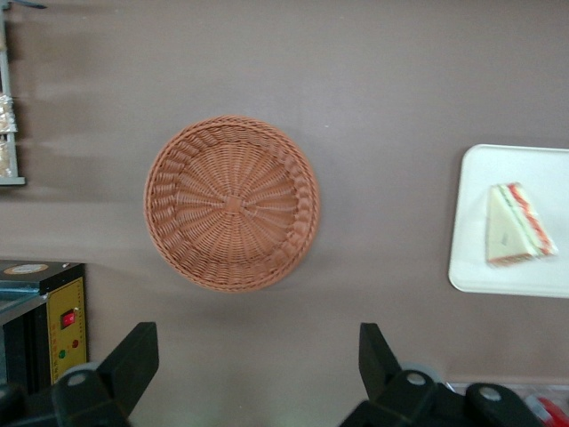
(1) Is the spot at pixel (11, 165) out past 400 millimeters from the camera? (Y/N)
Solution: Y.
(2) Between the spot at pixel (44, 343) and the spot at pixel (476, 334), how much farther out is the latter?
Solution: 109 millimeters.
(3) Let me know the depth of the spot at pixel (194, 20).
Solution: 588 millimeters.
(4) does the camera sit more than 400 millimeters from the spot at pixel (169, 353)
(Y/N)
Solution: Y.
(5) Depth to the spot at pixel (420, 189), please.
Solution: 618 millimeters.
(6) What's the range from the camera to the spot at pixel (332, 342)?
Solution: 655 millimeters.
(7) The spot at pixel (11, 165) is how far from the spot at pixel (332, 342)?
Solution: 653 millimeters.
